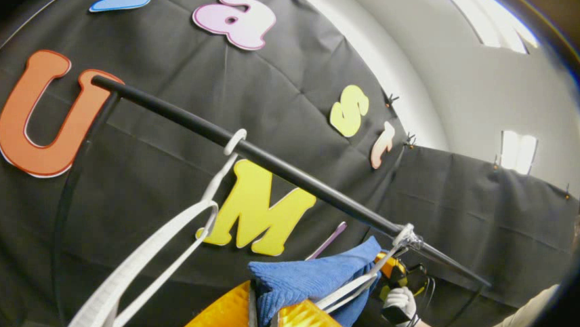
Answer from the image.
Looking at the black rail at <266, 159> and the point at <309, 51>, what sits nearer the lens is the black rail at <266, 159>.
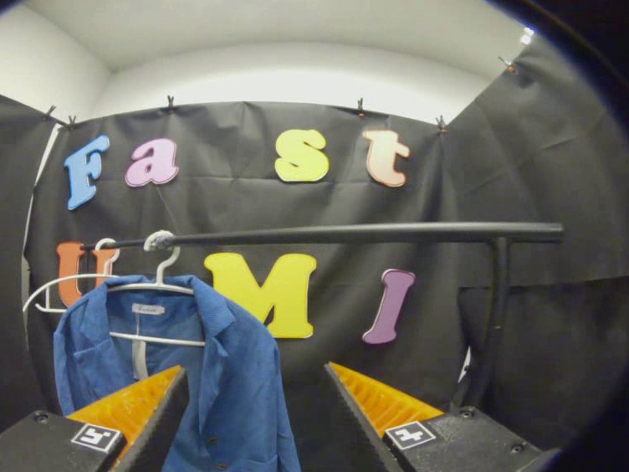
Looking at the point at <103, 310> and the point at <258, 77>, what sits nearer the lens is the point at <103, 310>.
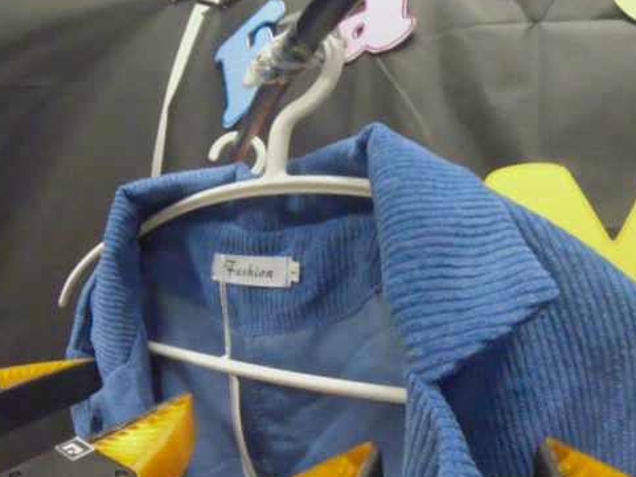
Looking at the point at <488, 164> and the point at <549, 246>, what sits nearer the lens is the point at <549, 246>.
